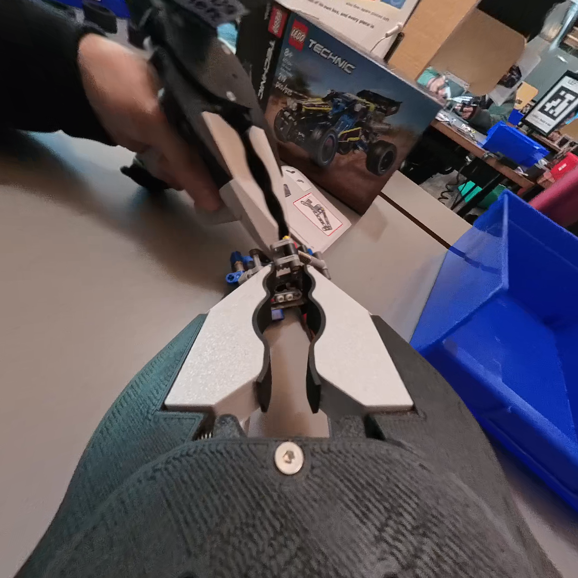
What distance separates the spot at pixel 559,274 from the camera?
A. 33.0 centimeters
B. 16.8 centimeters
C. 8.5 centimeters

A

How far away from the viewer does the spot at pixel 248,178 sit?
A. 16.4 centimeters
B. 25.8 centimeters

A

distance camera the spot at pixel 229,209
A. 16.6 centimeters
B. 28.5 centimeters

A

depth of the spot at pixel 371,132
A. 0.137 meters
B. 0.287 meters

B

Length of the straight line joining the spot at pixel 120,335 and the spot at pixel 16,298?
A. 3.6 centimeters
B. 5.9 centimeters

B

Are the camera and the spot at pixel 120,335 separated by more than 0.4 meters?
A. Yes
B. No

B

